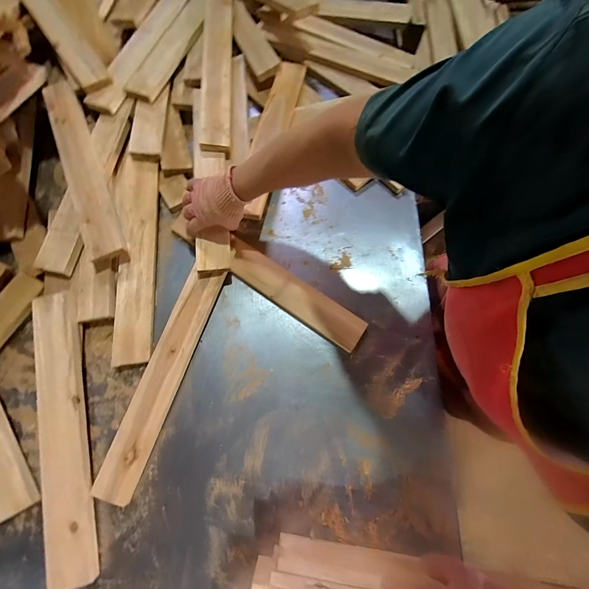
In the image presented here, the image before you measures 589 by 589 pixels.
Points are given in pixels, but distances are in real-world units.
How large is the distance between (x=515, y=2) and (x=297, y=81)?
156.7 centimetres

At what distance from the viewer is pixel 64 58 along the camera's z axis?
0.67 metres

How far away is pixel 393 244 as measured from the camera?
63.9 centimetres

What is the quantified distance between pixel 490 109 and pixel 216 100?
26.82 inches

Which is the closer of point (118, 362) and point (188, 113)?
point (118, 362)

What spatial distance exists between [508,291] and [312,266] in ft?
1.39

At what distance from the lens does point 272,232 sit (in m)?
0.66

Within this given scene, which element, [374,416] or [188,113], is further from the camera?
[188,113]

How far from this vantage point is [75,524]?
0.47 meters

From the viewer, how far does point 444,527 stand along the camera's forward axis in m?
0.47

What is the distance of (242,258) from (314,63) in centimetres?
67.3

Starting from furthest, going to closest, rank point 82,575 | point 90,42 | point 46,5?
point 90,42
point 46,5
point 82,575

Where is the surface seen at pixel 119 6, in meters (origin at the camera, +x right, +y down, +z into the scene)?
(-0.465, -0.765, 0.727)

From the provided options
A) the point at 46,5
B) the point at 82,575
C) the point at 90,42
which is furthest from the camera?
the point at 90,42

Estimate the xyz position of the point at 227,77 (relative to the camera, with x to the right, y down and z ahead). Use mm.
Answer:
(-175, -566, 713)

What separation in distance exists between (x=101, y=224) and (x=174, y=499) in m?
0.54

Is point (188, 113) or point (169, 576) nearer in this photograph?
point (169, 576)

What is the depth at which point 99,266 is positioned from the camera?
0.57 meters

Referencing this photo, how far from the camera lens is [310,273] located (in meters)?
0.61

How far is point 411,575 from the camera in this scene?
0.41 meters

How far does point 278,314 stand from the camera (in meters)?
0.59

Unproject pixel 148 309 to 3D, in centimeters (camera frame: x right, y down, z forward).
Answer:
(-30.8, 3.1, 57.9)

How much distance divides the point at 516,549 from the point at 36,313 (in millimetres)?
1753
